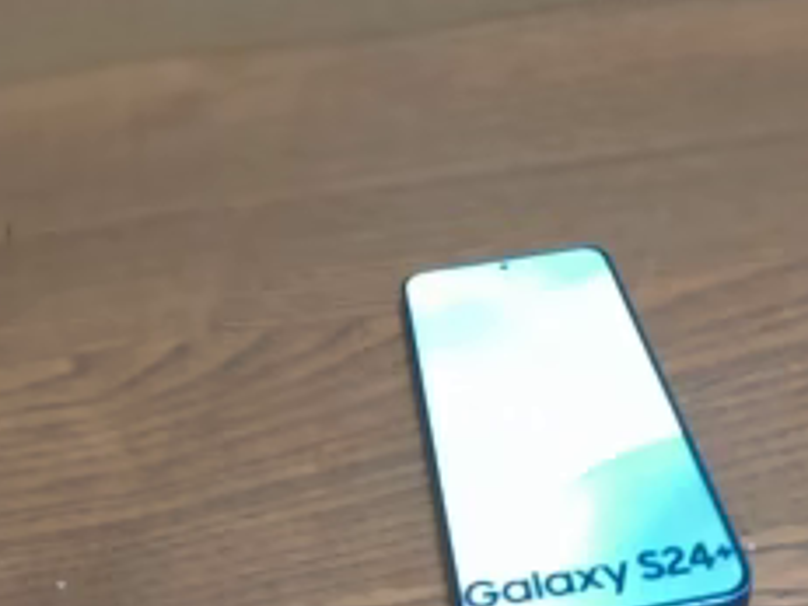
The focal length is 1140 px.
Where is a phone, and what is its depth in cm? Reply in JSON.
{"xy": [582, 516], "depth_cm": 30.6}
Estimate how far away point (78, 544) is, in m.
0.319
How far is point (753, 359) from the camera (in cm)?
36.6
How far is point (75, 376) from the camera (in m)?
0.385
